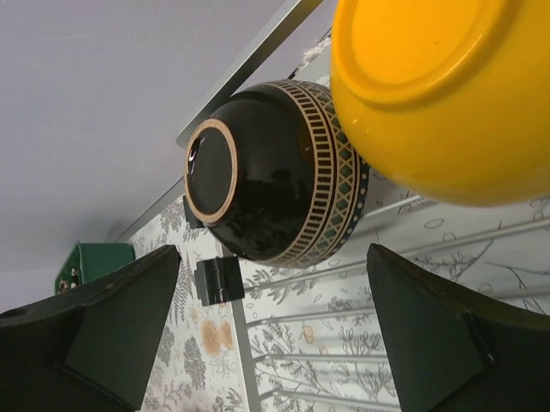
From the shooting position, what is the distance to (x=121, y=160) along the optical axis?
400mm

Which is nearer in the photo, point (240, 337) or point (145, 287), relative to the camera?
point (145, 287)

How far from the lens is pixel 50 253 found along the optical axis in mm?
707

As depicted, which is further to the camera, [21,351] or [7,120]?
[7,120]

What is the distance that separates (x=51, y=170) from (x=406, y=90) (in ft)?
1.363

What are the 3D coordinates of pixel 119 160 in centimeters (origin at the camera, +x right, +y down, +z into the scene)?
(-18.6, -5.9, 40.2)

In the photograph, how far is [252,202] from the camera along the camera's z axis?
0.153 meters

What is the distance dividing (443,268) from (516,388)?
5.34 inches

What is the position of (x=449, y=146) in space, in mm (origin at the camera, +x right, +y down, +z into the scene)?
(46, -17, 87)

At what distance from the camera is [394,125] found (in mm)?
96

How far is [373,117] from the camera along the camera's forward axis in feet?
0.334

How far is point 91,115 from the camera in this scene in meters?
0.315

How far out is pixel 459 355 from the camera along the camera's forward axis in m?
0.075

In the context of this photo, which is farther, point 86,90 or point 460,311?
point 86,90

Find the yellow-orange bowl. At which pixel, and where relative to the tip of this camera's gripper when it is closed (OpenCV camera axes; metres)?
(438,86), offset (0.041, -0.049, -0.069)

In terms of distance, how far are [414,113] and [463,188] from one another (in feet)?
0.086

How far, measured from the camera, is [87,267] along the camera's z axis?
51.7 cm

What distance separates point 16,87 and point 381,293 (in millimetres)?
303
